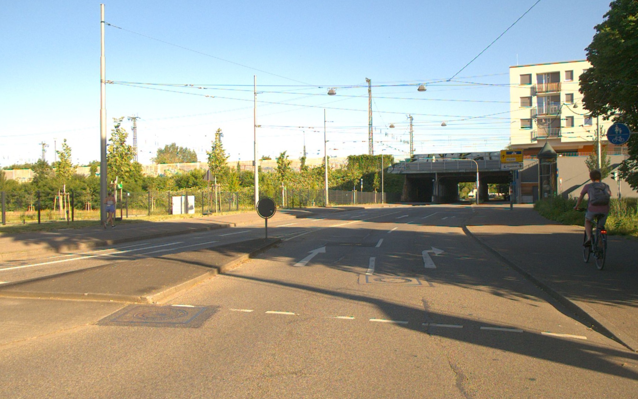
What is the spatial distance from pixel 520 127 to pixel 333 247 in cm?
6669

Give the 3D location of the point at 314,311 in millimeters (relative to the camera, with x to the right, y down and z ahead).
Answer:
(-54, 1413, 7908)

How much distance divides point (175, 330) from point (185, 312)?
108 cm

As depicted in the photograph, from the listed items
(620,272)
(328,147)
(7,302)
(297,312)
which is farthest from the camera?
(328,147)

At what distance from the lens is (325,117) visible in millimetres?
65470

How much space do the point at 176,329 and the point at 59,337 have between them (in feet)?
4.04

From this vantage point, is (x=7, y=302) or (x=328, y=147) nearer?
(x=7, y=302)

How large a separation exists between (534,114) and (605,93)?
139 ft

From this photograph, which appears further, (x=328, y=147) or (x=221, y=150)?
(x=328, y=147)

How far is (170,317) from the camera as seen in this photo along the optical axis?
7551mm

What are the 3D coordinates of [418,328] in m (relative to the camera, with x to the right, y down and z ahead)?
(1.18, 1.46, 7.06)

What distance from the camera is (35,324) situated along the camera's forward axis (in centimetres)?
708

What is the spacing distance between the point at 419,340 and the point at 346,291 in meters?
3.23

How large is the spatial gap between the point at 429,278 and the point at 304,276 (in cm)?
239

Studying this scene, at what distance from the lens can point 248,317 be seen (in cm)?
763

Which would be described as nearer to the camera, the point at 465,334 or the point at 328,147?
the point at 465,334

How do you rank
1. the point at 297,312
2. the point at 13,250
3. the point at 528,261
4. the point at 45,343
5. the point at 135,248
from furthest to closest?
the point at 135,248 > the point at 13,250 > the point at 528,261 > the point at 297,312 > the point at 45,343

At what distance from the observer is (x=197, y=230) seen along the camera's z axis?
1189 inches

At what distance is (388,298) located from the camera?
8.96 m

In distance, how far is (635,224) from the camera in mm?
20628

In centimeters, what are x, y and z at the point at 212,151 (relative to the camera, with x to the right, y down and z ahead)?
(-800, -341, 4470)

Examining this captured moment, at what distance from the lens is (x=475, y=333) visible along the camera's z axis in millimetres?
6709

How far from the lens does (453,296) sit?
9.26 metres
